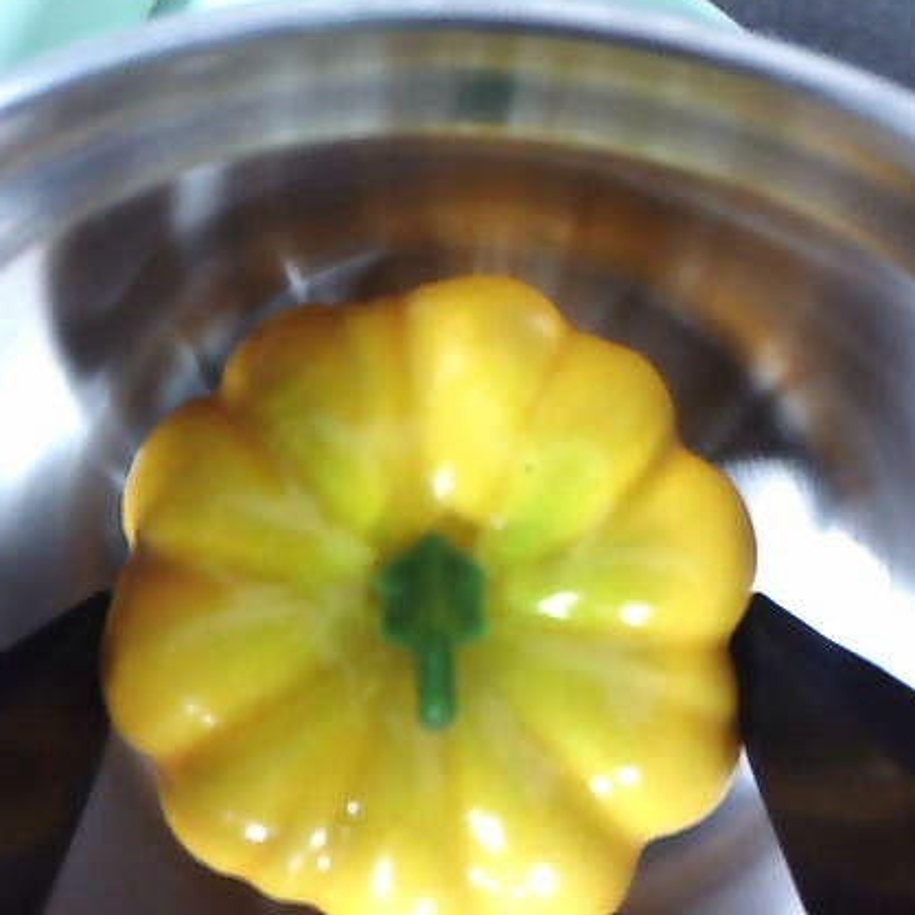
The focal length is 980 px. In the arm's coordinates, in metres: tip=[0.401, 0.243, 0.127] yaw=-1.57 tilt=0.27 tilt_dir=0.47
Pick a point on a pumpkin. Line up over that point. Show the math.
Pumpkin: at (436, 587)
Where the gripper would land: (428, 623)
Gap right in the picture ≈ 0.002 m
Gap up in the picture ≈ 0.011 m
Picture right, in the arm's axes = (cos(yaw), sin(yaw)) = (cos(-1.57), sin(-1.57)) = (0.001, -1.000)
Picture up, in the arm's axes = (-sin(yaw), cos(yaw)) = (1.000, 0.001)
Move = gap right · picture right + gap up · picture up = 0.002 · (0.001, -1.000) + 0.011 · (1.000, 0.001) = (0.011, -0.002) m
New position = tip + move = (0.401, 0.243) + (0.011, -0.002) = (0.412, 0.241) m
Distance to move = √(0.011² + (-0.002)²) = 0.011 m
Lined up before the move (within 0.02 m)? 0.011 < 0.02, so yes
